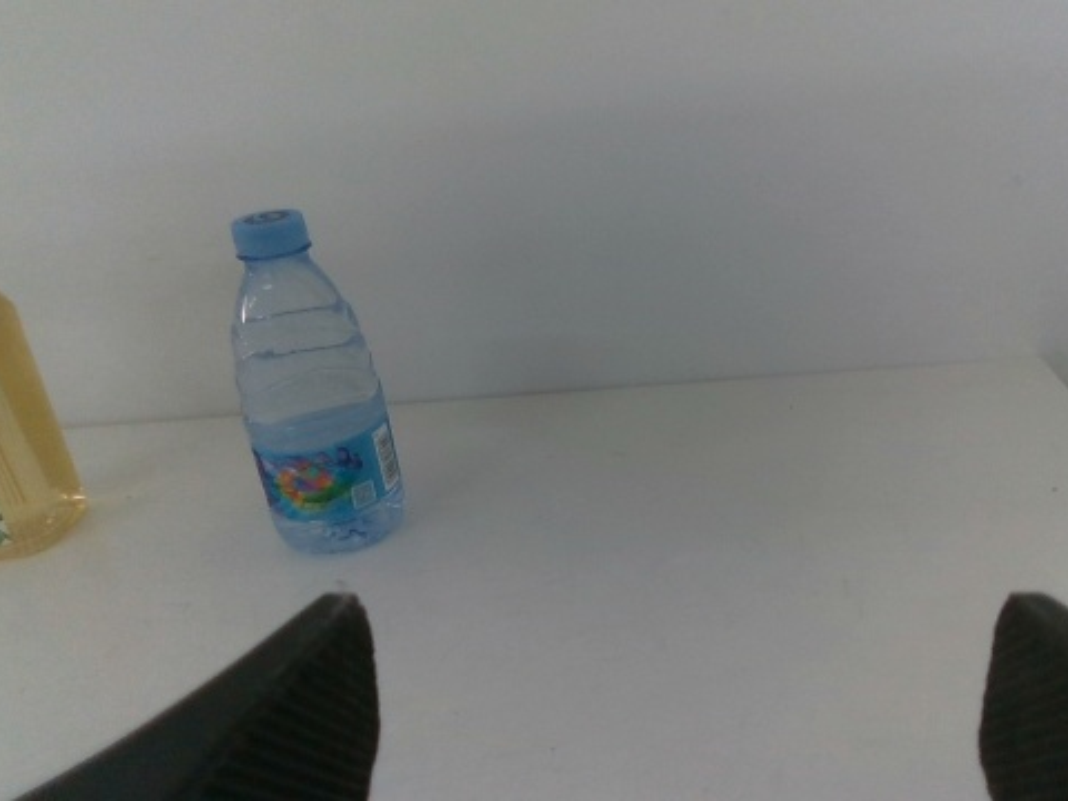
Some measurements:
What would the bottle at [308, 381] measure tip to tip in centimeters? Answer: About 16.8 cm
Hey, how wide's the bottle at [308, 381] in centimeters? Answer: About 6.3 cm
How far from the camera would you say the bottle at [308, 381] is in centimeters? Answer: About 47.5 cm
